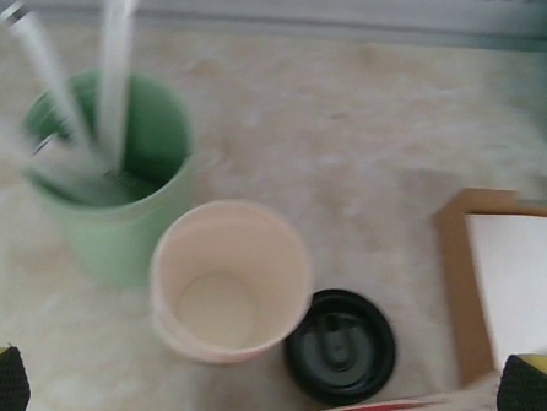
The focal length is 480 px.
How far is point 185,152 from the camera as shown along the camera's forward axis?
319mm

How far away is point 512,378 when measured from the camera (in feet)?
0.306

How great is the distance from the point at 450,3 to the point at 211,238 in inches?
18.55

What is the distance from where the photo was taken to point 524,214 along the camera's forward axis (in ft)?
1.659

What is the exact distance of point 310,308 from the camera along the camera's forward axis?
404 mm

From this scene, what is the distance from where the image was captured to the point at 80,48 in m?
0.502

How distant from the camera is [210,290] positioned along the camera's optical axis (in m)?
0.371

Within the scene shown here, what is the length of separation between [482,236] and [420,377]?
0.529 ft

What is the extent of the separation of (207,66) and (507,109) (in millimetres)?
352

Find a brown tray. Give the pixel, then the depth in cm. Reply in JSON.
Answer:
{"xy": [455, 270], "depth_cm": 44.5}

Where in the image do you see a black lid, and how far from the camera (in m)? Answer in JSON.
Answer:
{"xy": [340, 345], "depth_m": 0.396}

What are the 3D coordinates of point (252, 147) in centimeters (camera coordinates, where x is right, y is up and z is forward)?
(-2.2, 5.8, 48.7)

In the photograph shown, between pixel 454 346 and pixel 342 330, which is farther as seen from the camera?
pixel 454 346

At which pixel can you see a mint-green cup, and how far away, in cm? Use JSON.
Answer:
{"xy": [126, 207], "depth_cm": 27.1}

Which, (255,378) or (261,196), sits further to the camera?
(261,196)

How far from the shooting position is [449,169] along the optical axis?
51.9 centimetres

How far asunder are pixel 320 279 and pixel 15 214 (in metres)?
0.277

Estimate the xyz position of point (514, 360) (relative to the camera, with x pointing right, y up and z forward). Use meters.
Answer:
(0.046, -0.029, 0.093)

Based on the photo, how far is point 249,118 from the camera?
1.646 ft

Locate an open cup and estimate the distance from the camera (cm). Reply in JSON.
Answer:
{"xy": [232, 282], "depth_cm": 37.6}

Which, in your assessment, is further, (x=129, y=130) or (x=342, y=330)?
(x=342, y=330)
